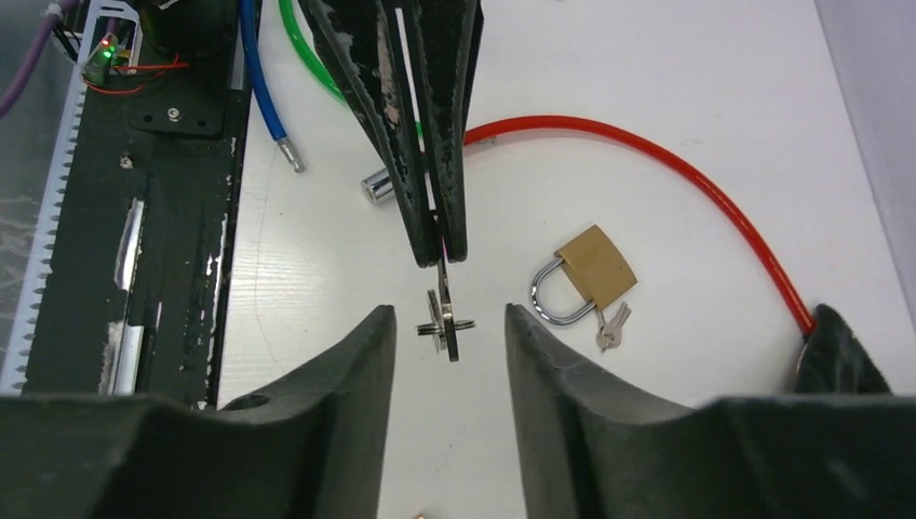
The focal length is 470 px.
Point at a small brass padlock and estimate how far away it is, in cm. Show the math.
Location: (590, 258)
Edge pixels: (556, 251), (598, 310)
Size in pixels = sqrt((598 - 556)**2 + (310 - 251)**2) = 72 px
Physical size ~ 6.4 cm
Distance from the camera = focal length * physical size / size in pixels = 470 * 6.4 / 72 = 41.8 cm
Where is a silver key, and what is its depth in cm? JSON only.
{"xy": [608, 337], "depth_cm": 41.8}
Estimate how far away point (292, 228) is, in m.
0.384
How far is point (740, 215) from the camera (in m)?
0.489
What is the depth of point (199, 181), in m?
0.375
